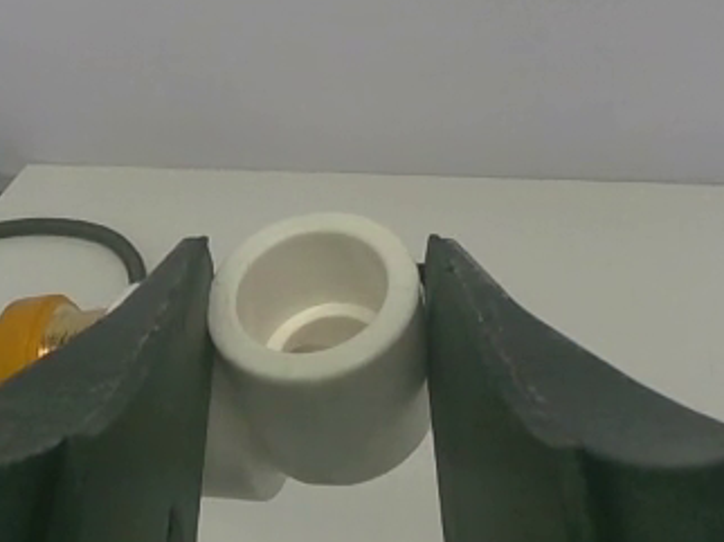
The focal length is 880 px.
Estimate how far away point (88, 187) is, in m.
0.77
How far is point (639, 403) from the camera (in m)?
0.08
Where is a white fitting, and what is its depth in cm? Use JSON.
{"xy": [315, 302], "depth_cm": 14.5}
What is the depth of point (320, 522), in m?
0.47
